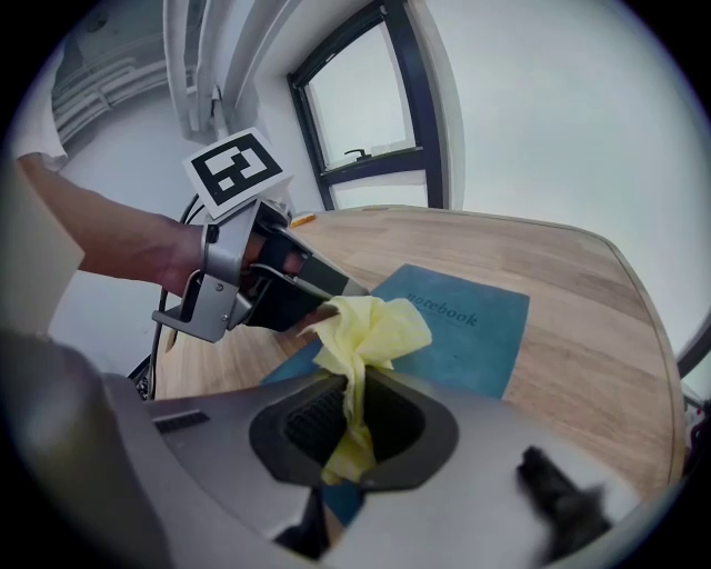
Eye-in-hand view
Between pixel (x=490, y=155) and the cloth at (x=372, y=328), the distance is 0.853 m.
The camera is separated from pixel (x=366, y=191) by 1.007 m.
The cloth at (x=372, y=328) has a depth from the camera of 0.094 m.
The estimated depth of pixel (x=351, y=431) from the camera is 0.071 m.
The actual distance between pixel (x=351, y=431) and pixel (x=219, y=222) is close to 0.140 m.
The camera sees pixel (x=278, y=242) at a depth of 0.116 m.
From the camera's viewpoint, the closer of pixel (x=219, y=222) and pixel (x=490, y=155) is pixel (x=219, y=222).
